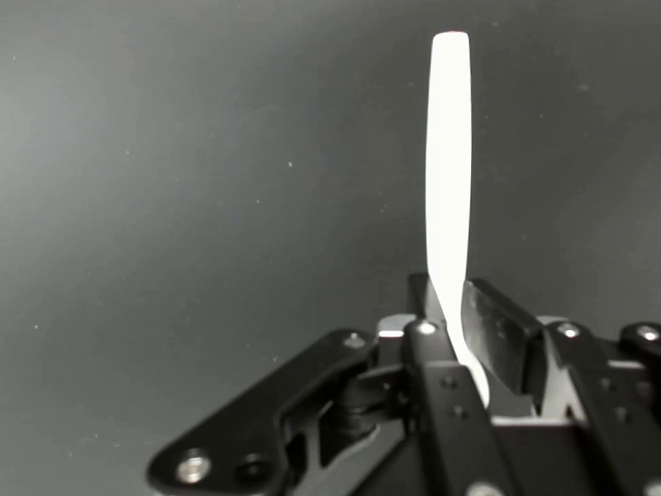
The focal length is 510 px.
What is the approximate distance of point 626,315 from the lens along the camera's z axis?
247mm

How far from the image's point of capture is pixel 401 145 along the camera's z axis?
0.213 m

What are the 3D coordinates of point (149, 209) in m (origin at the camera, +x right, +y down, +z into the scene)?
(-0.082, -0.017, 0.237)

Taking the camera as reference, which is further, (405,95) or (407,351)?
(405,95)

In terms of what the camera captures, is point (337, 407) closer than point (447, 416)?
No

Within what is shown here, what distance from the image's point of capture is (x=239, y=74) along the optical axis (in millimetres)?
204

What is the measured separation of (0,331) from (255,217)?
0.157 metres

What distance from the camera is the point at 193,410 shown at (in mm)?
300

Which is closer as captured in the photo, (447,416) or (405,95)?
(447,416)

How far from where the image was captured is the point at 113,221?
241 mm

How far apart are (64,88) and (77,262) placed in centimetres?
8.4

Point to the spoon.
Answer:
(448, 158)

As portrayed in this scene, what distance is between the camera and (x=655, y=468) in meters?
0.071

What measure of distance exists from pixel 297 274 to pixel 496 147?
11.0 centimetres

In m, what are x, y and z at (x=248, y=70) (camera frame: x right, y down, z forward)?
(-0.032, -0.070, 0.204)

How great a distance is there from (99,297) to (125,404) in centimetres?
7.5

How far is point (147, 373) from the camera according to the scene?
287mm

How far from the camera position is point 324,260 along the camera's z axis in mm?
244
